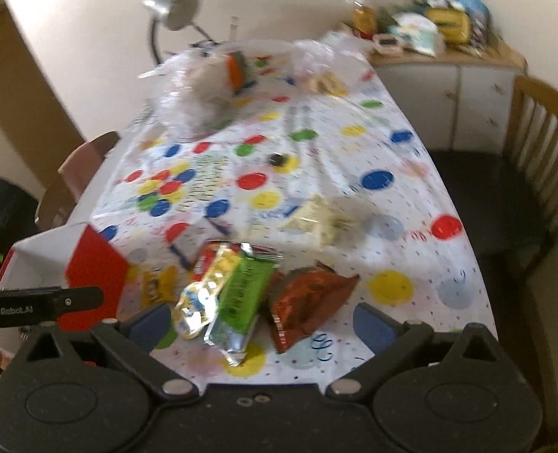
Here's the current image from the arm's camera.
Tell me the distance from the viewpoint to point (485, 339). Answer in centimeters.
6.8 cm.
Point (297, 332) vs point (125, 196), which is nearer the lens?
Point (297, 332).
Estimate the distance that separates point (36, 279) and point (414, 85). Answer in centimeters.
101.7 cm.
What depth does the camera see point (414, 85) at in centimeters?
65.3 cm.
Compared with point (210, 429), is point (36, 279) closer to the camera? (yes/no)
No.
